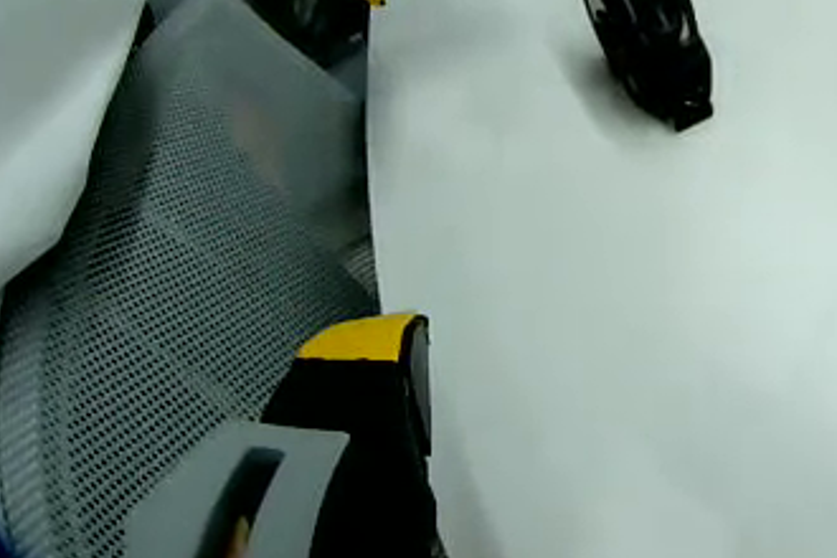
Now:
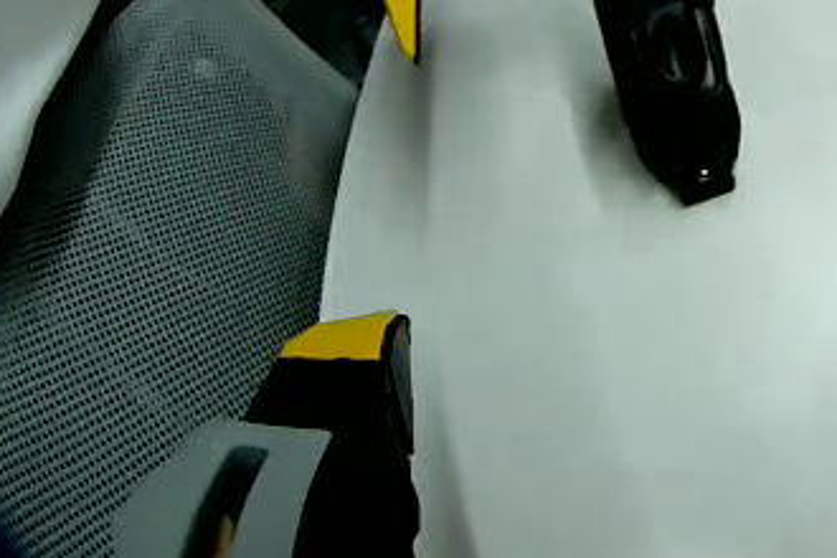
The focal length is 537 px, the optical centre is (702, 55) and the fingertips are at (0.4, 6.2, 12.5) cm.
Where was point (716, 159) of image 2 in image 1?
[696, 91]
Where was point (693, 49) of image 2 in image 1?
[674, 6]
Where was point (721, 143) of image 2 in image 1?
[699, 79]
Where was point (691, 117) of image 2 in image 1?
[672, 64]
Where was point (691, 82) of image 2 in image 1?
[673, 33]
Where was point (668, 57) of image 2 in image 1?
[655, 13]
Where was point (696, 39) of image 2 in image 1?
out of view
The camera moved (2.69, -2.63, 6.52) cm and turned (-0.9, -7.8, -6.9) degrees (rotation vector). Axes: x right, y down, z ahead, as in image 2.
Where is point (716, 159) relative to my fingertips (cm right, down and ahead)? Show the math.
In image 1: (696, 91)
Lens distortion: small
With the camera's turn undone = (696, 91) rotated by (0.9, 7.8, 6.9) degrees = (765, 86)
Disparity in y = 86 - 159 = -73 px
Pixels from centre = 86 - 55 = 31 px
Depth = (focal length * move down - pixels from centre * move ahead) / disparity = (537 * (-2.63) - 31 * 6.52) / (-73) = (-1412.31 - 202.12) / (-73) = -1614.43 / (-73) = 22.1 cm
Right of the camera = (x - centre x) * depth / focal length = (716 - 702) * 22.1 / 537 = 0.6 cm
Down from the camera = (y - centre y) * depth / focal length = (159 - 55) * 22.1 / 537 = 4.3 cm
Offset = (right, down, depth) - fingertips = (0.6, 4.3, 22.1) - (0.4, 6.2, 12.5) = (0.2, -1.9, 9.6) cm
Between the fingers? no
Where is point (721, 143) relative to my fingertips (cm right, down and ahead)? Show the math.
In image 1: (699, 79)
Lens distortion: small
With the camera's turn undone = (699, 79) rotated by (0.9, 7.8, 6.9) degrees = (770, 75)
Disparity in y = 75 - 143 = -68 px
Pixels from centre = 75 - 55 = 20 px
Depth = (focal length * move down - pixels from centre * move ahead) / disparity = (537 * (-2.63) - 20 * 6.52) / (-68) = (-1412.31 - 130.4) / (-68) = -1542.71 / (-68) = 22.7 cm
Right of the camera = (x - centre x) * depth / focal length = (721 - 702) * 22.7 / 537 = 0.8 cm
Down from the camera = (y - centre y) * depth / focal length = (143 - 55) * 22.7 / 537 = 3.7 cm
Offset = (right, down, depth) - fingertips = (0.8, 3.7, 22.7) - (0.4, 6.2, 12.5) = (0.4, -2.5, 10.2) cm
Between the fingers? no
